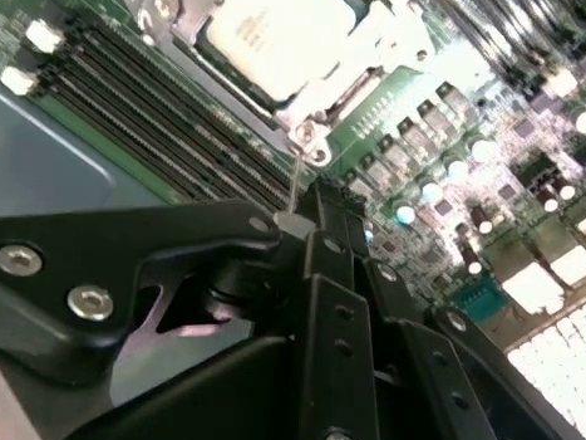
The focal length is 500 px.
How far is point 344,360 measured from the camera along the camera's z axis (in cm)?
7.8

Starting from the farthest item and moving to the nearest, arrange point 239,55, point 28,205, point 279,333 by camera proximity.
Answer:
point 28,205
point 239,55
point 279,333

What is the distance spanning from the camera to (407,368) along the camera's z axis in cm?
8.8

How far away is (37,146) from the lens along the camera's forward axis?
0.658 ft

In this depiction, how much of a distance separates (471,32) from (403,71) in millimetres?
27

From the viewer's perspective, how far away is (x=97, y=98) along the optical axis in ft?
0.657

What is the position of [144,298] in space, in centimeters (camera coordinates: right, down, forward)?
(-2.8, 1.5, 9.5)

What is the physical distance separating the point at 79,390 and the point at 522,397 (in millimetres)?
81

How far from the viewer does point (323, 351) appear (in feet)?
0.255

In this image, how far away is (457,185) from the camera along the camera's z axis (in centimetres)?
21.9

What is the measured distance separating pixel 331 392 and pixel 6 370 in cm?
4.5

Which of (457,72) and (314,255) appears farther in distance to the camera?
(457,72)

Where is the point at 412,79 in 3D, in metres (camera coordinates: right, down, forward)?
(0.046, -0.054, 0.196)

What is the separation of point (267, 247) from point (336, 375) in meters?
0.041

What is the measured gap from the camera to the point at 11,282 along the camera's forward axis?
0.068m

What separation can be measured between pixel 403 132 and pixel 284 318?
0.126 m

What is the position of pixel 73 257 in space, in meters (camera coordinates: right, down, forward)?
(-0.034, 0.006, 0.078)

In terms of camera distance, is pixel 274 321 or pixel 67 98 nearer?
pixel 274 321

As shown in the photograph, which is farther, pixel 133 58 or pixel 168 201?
pixel 168 201

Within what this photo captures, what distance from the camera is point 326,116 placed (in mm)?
201

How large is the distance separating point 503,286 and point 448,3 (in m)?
0.115

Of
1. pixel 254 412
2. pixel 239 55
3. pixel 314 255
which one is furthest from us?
pixel 239 55

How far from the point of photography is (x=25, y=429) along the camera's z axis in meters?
0.063
